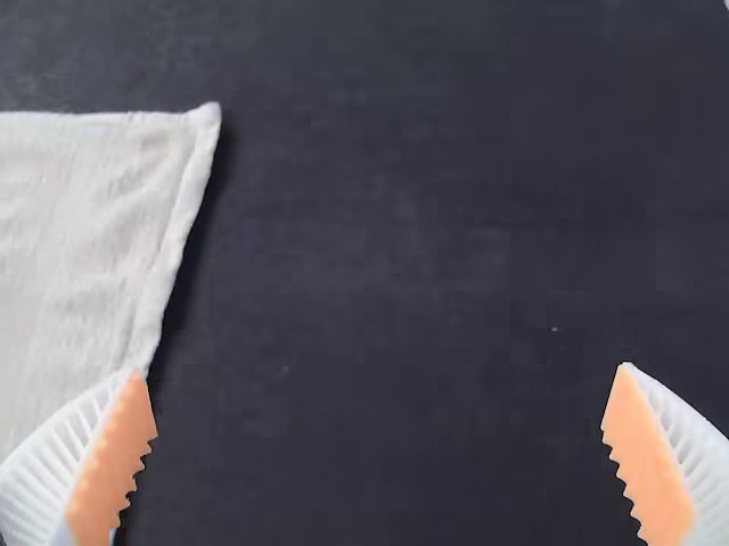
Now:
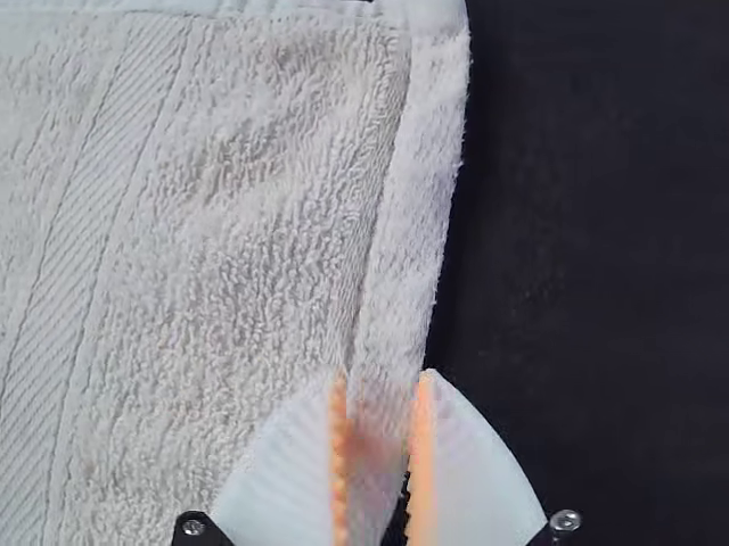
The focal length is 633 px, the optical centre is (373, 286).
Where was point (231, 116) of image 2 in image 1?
[119, 168]
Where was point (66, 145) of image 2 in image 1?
[46, 184]
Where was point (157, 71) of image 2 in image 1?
[87, 150]
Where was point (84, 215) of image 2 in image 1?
[55, 213]
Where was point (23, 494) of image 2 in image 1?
[18, 337]
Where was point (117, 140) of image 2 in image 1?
[70, 181]
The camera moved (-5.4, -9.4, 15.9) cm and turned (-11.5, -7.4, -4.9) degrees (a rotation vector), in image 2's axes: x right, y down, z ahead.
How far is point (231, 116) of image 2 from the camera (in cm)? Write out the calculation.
Match in image 1: (119, 168)
Lens distortion: too large to triangulate
Estimated depth ~ 14.2 cm
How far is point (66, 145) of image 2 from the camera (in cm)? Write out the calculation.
Match in image 1: (46, 184)
Lens distortion: too large to triangulate
Estimated depth ~ 14.3 cm
